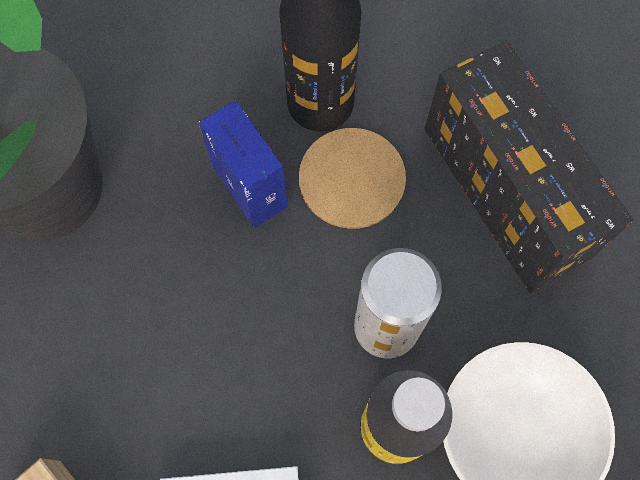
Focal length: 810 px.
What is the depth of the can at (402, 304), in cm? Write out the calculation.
True span ≈ 4.9 cm
Opposite edges: (359, 296), (433, 311)
Apparent span = √((433 − 359)² + (311 − 296)²) = 76 px
Depth = focal length × true span ÷ apparent span = 810 × 4.9 ÷ 76 = 52.2 cm
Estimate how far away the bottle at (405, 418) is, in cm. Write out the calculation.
True span ≈ 5.2 cm
Opposite edges: (369, 400), (444, 437)
Apparent span = √((444 − 369)² + (437 − 400)²) = 84 px
Depth = focal length × true span ÷ apparent span = 810 × 5.2 ÷ 84 = 50.1 cm
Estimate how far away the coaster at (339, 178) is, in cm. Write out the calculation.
True span ≈ 9.1 cm
Opposite edges: (299, 178), (405, 178)
Apparent span = 405 − 299 = 106 px
Depth = focal length × true span ÷ apparent span = 810 × 9.1 ÷ 106 = 69.5 cm
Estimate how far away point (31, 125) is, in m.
0.50
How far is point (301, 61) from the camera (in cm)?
60.5
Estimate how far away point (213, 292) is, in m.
0.67
